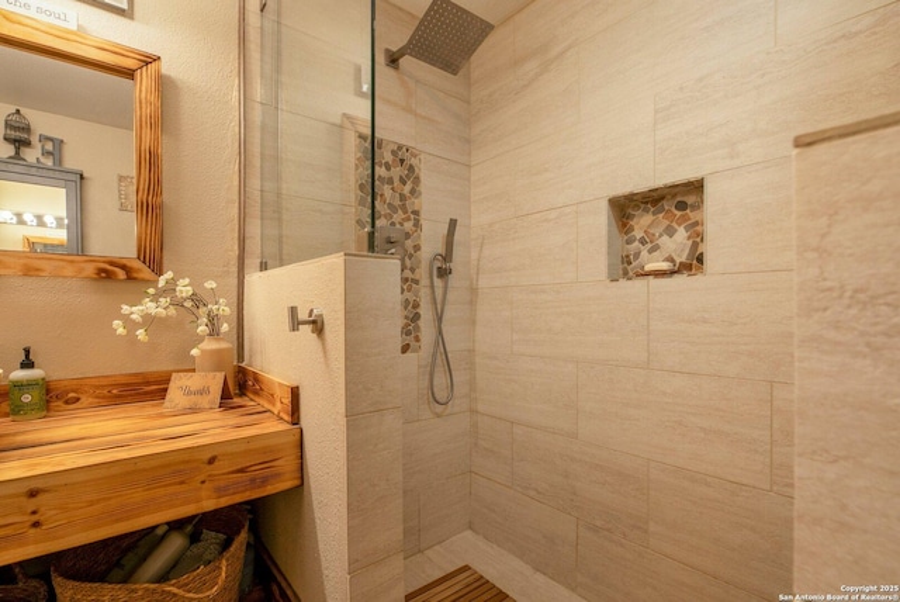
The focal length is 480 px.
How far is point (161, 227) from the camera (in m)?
1.36
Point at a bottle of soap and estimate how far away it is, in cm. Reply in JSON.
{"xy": [27, 390], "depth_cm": 114.2}
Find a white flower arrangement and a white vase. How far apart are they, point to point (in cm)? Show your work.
White flower arrangement: at (173, 301), depth ≈ 138.9 cm
White vase: at (217, 359), depth ≈ 134.6 cm
Gap across the image ≈ 21.9 cm
Depth gap = 138.9 − 134.6 = 4.3 cm
Total distance = √(gap across the image² + depth gap²) = √(21.9² + 4.3²) = 22.3 cm
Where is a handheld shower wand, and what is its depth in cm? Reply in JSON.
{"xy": [439, 315], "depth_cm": 191.7}
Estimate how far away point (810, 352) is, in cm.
53.0
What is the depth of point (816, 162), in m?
0.53
